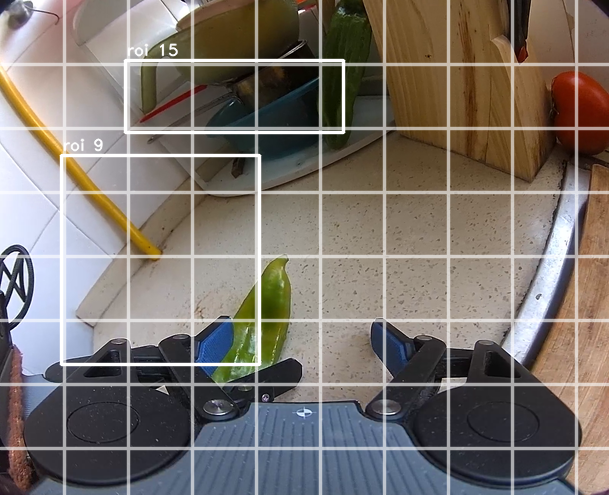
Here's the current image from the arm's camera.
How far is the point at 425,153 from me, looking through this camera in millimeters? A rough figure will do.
around 241 millimetres

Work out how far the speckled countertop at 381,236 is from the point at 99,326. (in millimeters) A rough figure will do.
around 444 millimetres

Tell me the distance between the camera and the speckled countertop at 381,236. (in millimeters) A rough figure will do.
around 208 millimetres

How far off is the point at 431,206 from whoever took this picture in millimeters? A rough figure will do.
around 201 millimetres

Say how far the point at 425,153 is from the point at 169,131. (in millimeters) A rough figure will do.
around 335 millimetres

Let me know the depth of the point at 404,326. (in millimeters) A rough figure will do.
around 156 millimetres

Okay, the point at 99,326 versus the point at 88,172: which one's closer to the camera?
the point at 88,172

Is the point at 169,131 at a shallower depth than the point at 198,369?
nope

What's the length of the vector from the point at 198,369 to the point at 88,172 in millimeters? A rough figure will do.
around 408 millimetres

